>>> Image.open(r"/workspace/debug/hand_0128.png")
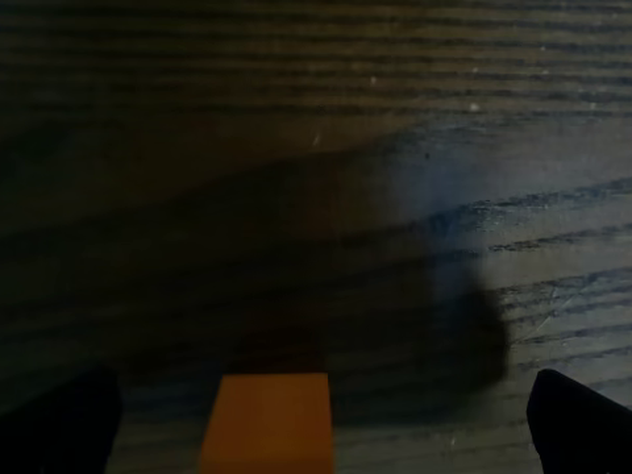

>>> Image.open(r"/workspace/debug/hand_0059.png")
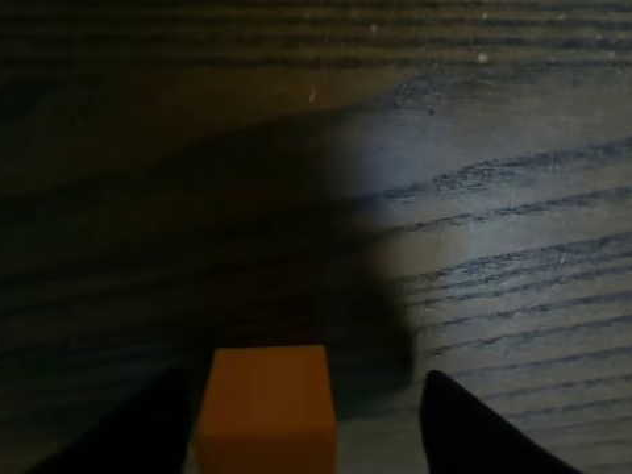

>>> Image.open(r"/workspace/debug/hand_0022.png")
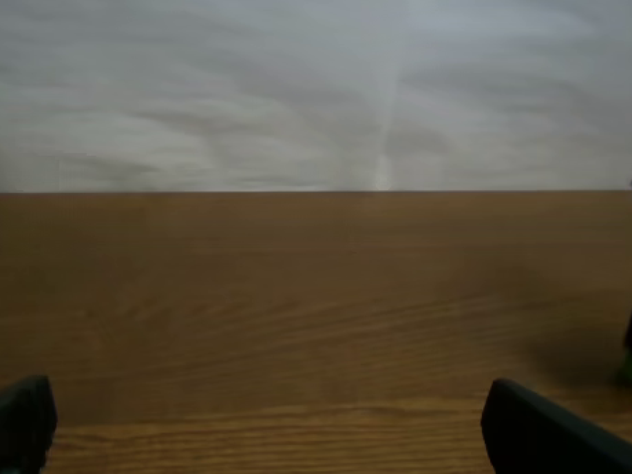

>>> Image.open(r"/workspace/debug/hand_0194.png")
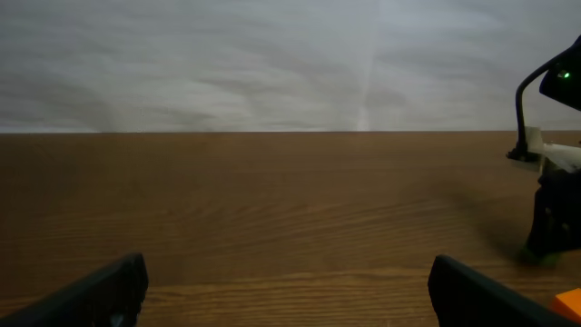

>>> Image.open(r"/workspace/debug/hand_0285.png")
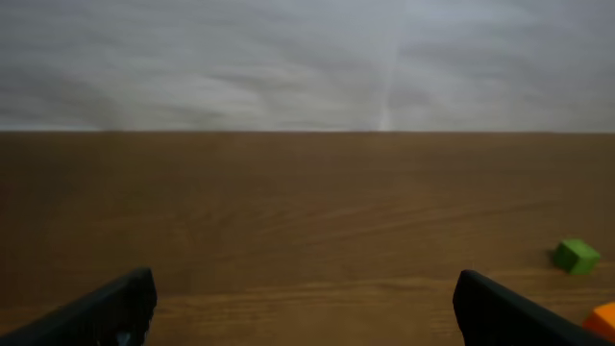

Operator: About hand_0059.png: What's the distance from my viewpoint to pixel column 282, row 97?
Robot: Roughly 8.2 cm.
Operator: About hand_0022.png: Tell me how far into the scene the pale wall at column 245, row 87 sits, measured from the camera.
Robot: Roughly 57.8 cm.
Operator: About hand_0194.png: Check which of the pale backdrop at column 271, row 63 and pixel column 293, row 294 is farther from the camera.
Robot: Probably the pale backdrop at column 271, row 63.
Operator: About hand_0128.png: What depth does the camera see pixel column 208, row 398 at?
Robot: Looks like 10.5 cm.
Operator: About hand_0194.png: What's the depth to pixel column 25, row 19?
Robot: That's 49.5 cm.
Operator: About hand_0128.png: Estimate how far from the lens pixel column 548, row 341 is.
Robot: 10.4 cm.
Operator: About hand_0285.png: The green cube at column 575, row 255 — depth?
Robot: Somewhere near 33.6 cm.
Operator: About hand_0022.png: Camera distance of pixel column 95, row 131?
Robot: Its depth is about 55.6 cm.
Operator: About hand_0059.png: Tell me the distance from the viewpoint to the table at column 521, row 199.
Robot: The table at column 521, row 199 sits about 9.2 cm away.
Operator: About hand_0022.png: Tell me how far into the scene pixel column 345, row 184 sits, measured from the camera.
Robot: Close to 67.7 cm.
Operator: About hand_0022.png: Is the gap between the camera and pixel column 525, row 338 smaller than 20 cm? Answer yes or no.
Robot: No.
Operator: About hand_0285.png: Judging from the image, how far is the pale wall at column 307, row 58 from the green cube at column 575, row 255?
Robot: The distance is about 48.1 cm.
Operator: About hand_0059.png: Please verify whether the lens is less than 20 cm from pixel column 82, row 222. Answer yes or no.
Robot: Yes.
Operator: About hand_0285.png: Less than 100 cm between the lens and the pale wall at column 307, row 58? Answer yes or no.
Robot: Yes.
